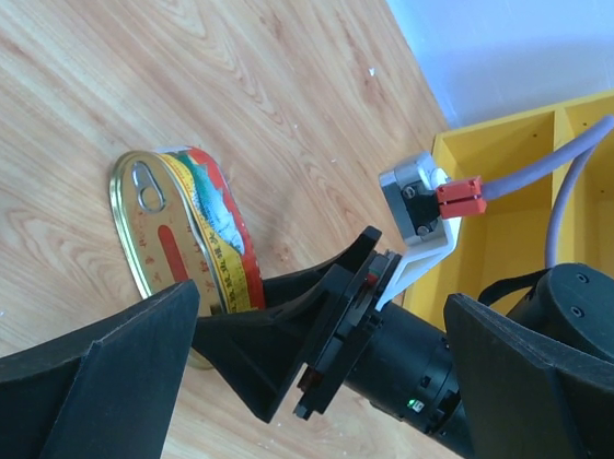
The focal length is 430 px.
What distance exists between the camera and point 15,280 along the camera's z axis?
0.790 ft

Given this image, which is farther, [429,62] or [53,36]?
[429,62]

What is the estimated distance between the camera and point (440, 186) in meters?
0.19

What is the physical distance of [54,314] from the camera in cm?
25.3

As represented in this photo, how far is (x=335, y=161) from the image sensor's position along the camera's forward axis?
0.48 meters

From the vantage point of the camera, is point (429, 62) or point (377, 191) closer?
point (377, 191)

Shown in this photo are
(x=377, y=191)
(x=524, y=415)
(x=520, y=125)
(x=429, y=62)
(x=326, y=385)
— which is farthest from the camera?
(x=429, y=62)

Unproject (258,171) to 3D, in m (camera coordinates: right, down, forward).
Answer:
(-0.043, -0.053, 0.392)

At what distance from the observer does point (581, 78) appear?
25.16 inches

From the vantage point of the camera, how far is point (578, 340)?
0.534 feet

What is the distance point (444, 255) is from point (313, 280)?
101 millimetres

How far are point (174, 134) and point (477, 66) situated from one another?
546 millimetres

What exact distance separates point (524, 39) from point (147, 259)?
0.62 metres

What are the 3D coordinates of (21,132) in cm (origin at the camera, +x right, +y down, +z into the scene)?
(-16.5, -5.6, 25.2)

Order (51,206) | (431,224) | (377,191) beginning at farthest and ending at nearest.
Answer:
(377,191)
(51,206)
(431,224)

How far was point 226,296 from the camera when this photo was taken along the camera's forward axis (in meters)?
0.26

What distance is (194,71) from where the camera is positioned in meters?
0.35

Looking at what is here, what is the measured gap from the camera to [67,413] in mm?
74

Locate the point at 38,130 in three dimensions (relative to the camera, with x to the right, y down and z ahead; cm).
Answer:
(-15.9, -5.9, 25.9)

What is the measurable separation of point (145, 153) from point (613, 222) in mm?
714

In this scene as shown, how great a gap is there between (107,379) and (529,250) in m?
0.77

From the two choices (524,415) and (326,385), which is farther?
(326,385)

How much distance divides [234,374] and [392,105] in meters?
0.46
